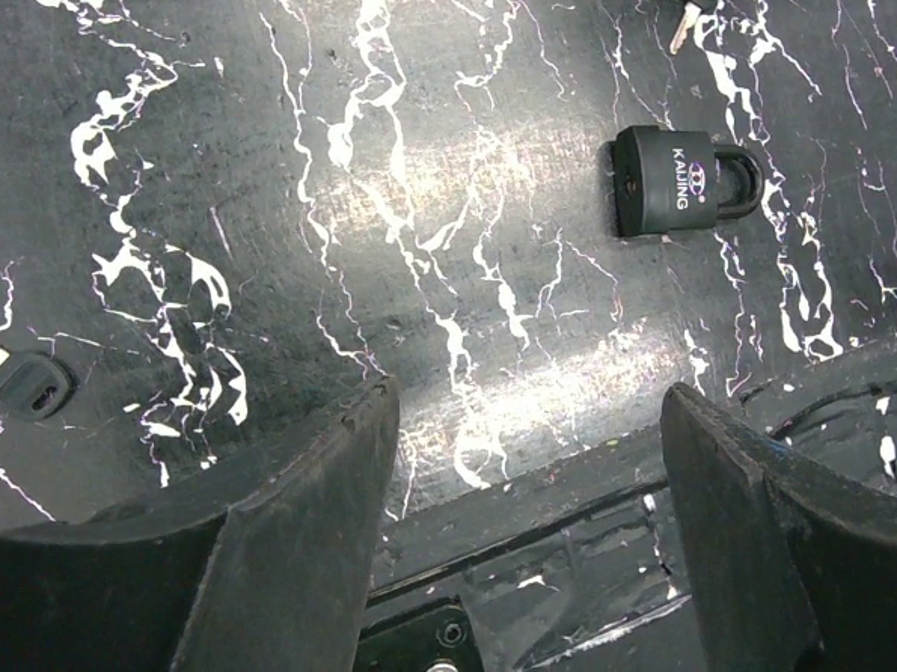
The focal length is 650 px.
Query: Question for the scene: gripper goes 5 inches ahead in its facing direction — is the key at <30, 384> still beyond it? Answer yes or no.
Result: no
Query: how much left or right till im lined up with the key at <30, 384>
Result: left 8.5 inches
